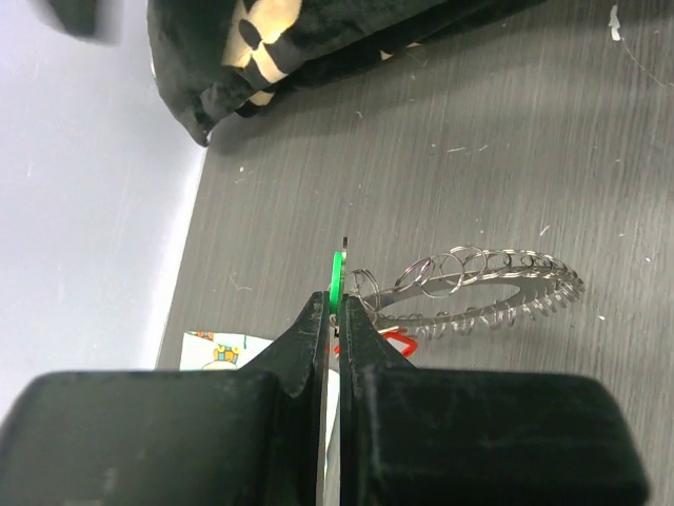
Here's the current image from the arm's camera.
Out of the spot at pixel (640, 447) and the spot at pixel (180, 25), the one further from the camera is the spot at pixel (180, 25).
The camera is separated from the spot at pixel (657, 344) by 27.0 centimetres.
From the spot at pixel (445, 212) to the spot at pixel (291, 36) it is 22.1 centimetres.
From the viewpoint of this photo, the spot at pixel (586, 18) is 33.6 centimetres away.
